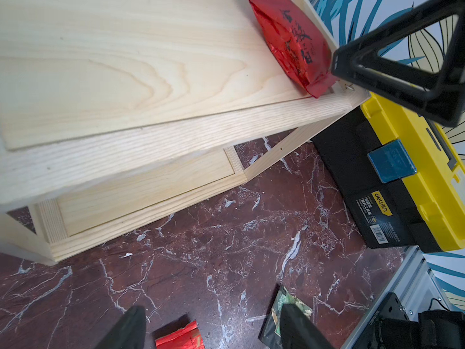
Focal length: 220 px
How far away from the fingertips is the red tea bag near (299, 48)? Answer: 193 mm
